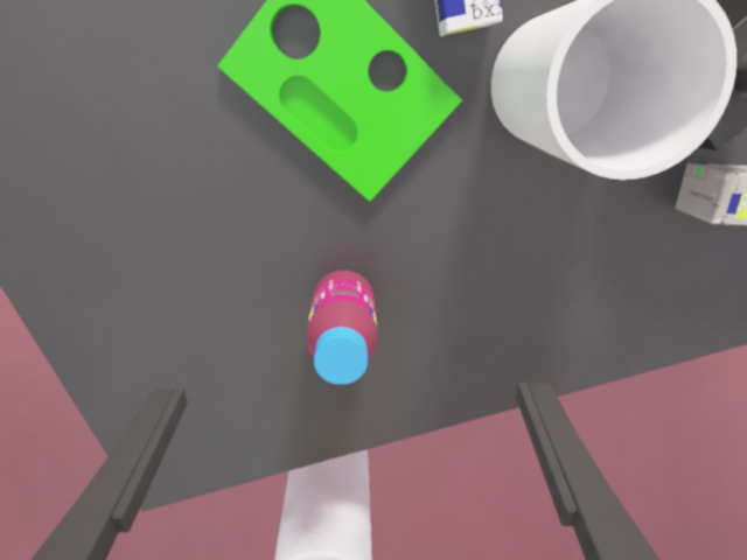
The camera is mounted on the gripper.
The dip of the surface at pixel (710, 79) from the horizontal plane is 90 degrees.
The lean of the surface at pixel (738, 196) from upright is 90 degrees.
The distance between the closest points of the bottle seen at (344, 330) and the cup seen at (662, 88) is 13.7 cm.
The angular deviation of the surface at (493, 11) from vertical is 90 degrees.
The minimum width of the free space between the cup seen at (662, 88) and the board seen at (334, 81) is 2.0 cm.
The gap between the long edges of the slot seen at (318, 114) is 2.4 cm.
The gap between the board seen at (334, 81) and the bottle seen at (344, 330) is 5.4 cm.
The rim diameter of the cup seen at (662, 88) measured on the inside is 7.4 cm.
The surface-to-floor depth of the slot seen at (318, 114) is 0.7 cm.
